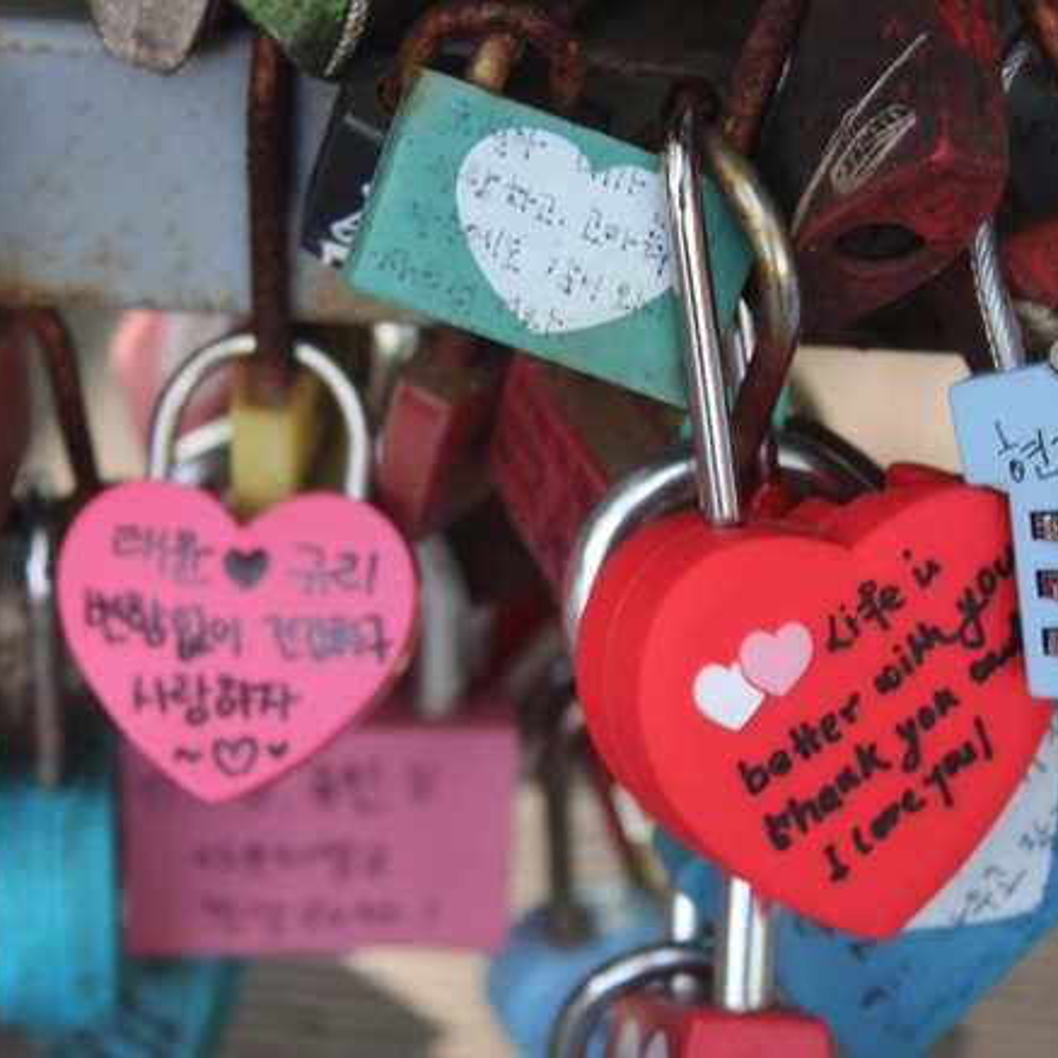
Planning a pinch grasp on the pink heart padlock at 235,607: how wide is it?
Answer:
about 1.8 in
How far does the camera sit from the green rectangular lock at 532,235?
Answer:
about 15.3 in
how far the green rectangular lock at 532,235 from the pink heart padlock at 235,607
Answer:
about 3.0 in
